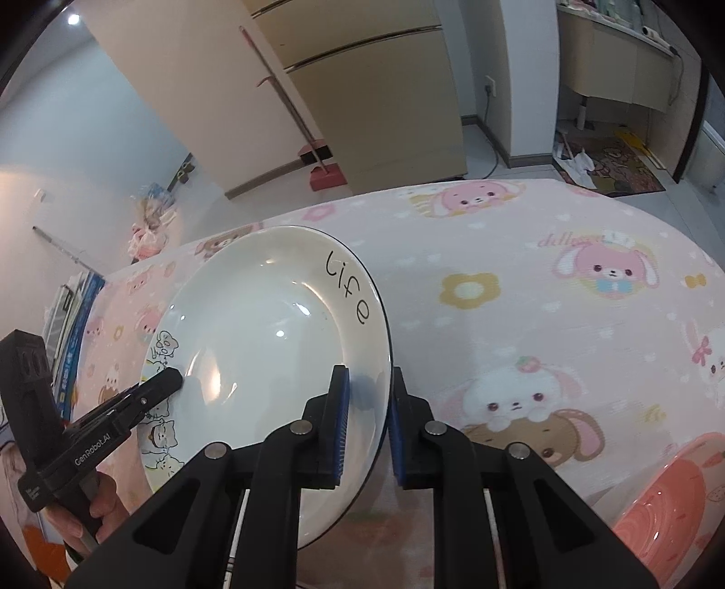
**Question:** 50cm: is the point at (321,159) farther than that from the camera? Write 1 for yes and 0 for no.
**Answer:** 1

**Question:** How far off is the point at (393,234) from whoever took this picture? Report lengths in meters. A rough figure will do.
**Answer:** ~0.18m

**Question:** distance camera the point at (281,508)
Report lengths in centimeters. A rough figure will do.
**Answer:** ~5cm

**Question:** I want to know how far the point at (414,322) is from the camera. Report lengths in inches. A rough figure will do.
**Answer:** ~6in

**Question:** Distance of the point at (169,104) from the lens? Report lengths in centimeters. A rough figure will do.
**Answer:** ~93cm

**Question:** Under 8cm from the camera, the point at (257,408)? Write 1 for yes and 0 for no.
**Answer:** 0

